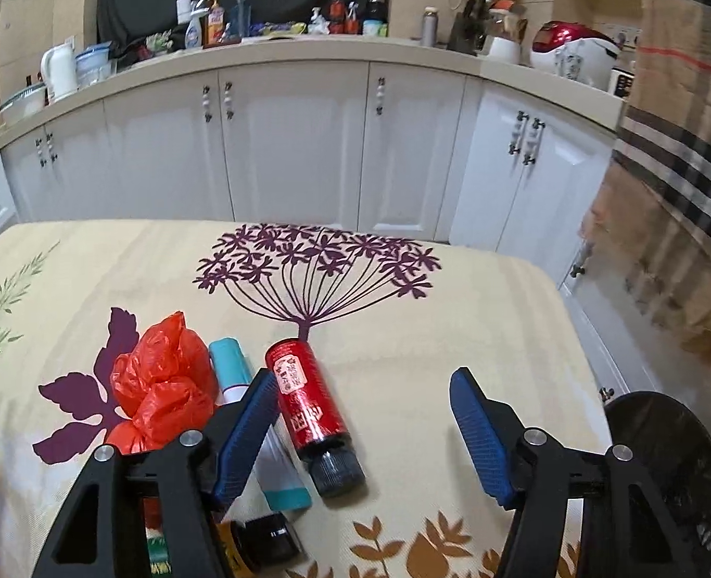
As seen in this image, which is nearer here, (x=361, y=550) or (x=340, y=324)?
(x=361, y=550)

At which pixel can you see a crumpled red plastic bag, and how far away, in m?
(161, 390), 0.101 m

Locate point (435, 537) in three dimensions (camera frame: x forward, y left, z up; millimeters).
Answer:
(97, -31, -99)

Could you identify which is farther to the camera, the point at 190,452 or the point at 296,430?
the point at 296,430

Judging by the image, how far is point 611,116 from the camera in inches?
13.19

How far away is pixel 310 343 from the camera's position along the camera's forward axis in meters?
0.169

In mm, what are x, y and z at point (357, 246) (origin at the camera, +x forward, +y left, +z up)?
(233, -2, 31)

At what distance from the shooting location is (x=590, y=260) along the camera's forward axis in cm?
47.3

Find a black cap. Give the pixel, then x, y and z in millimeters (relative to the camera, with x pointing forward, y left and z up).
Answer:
(335, 471), at (106, 8, -68)

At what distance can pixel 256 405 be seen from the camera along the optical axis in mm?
93

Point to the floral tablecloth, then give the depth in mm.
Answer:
(416,322), 182 mm

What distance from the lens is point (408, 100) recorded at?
823 millimetres

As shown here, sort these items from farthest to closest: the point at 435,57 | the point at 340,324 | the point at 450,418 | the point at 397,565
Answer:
the point at 435,57 > the point at 340,324 > the point at 450,418 > the point at 397,565

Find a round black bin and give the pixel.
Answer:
(676,478)

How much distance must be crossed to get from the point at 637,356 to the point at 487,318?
414mm

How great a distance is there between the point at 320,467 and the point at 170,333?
8.6cm

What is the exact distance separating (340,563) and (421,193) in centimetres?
108.6

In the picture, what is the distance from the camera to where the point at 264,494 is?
0.110 metres

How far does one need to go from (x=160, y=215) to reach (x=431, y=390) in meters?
1.166

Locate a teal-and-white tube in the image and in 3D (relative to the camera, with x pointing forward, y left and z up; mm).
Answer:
(278, 469), at (111, 31, -72)

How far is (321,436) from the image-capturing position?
11.3 centimetres

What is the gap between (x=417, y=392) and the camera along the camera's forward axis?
14.9 centimetres
